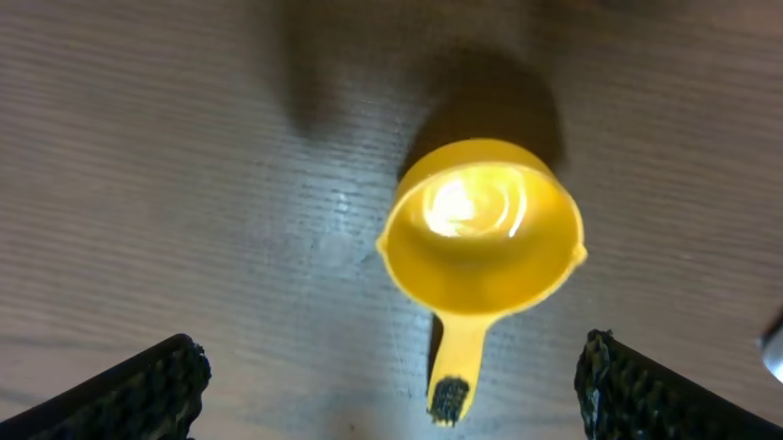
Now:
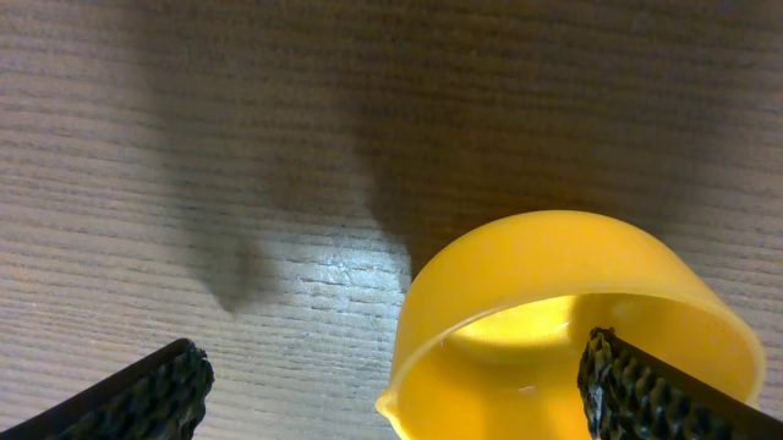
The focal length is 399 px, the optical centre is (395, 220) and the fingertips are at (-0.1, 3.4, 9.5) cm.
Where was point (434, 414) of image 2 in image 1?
[413, 274]
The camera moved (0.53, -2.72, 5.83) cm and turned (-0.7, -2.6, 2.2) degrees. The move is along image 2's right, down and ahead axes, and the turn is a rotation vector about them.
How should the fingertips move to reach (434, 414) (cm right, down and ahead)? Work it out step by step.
In image 1: (413, 274)
Lens distortion: small
Corrected for the turn = (413, 274) rotated by (0.7, 2.6, -2.2) degrees = (433, 268)
Shift in y = 268 - 414 = -146 px
Pixels from centre = 268 - 220 = 48 px
Depth = (focal length * move down - pixels from centre * move ahead) / shift = (399 * (-2.72) - 48 * 5.83) / (-146) = (-1085.28 - 279.84) / (-146) = -1365.12 / (-146) = 9.4 cm
Right of the camera = (x - centre x) * depth / focal length = (434 - 395) * 9.4 / 399 = 0.9 cm
Down from the camera = (y - centre y) * depth / focal length = (414 - 220) * 9.4 / 399 = 4.6 cm
From the fingertips = (right, down, depth) - fingertips = (0.9, 4.6, 9.4) - (-0.1, 3.4, 9.5) = (1.0, 1.2, -0.1) cm
Would closing now pinch that exact spot? maybe
